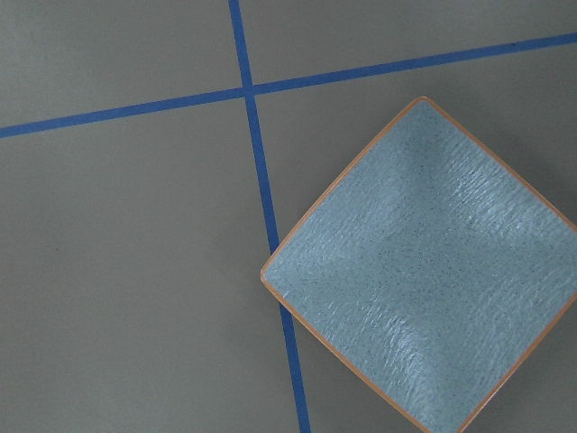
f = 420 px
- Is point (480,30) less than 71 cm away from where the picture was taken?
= Yes.
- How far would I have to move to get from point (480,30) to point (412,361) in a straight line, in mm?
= 327
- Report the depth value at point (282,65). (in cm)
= 41.6
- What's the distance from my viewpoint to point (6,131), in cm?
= 41.2
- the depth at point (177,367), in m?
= 0.400
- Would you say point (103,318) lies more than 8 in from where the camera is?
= Yes.
